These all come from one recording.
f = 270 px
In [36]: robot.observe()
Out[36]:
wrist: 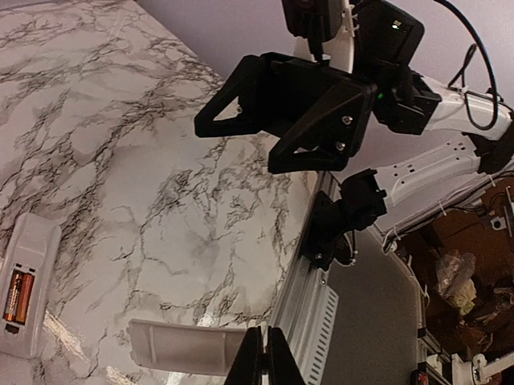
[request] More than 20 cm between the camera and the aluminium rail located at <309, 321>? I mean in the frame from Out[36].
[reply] Yep.
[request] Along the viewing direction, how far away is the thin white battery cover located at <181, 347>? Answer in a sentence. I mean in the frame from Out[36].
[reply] The estimated depth of the thin white battery cover located at <181, 347> from the camera is 9.5 cm.
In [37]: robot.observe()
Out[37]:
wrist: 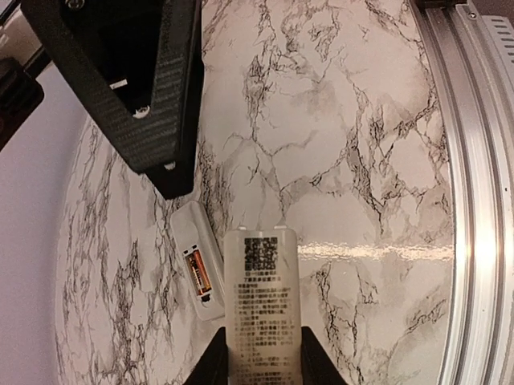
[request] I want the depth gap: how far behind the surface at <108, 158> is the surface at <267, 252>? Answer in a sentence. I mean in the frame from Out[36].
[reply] The difference in camera distance, the surface at <267, 252> minus the surface at <108, 158>, is 10.4 cm.
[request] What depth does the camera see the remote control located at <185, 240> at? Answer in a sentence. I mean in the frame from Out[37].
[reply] The depth of the remote control located at <185, 240> is 28.8 cm.
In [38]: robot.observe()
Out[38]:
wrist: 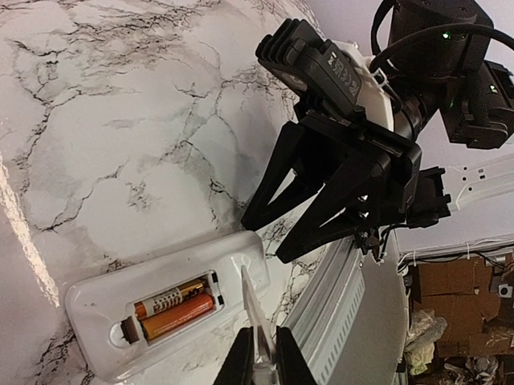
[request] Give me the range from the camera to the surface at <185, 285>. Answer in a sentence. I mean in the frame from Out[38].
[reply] The surface at <185, 285> is at a depth of 12.8 cm.
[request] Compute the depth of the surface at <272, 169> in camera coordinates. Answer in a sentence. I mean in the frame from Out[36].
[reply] From where the picture was taken, the surface at <272, 169> is about 16.2 cm away.
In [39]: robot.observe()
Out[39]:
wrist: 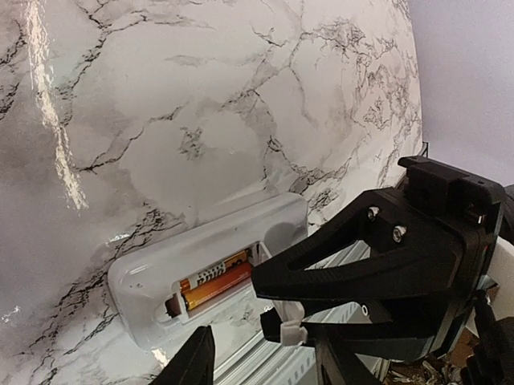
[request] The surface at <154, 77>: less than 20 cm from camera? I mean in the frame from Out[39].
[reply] Yep.
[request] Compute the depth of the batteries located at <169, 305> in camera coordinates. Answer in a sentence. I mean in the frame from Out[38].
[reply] The depth of the batteries located at <169, 305> is 11.9 cm.
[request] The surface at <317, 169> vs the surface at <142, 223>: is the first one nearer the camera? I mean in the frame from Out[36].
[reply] Yep.
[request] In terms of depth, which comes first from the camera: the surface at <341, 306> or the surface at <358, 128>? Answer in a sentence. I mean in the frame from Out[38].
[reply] For the surface at <341, 306> versus the surface at <358, 128>, closer to the camera is the surface at <358, 128>.
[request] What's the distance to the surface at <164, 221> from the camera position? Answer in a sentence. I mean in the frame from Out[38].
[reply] In camera coordinates, the surface at <164, 221> has a depth of 14.8 cm.
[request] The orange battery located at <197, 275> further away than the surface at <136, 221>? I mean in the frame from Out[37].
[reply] Nope.
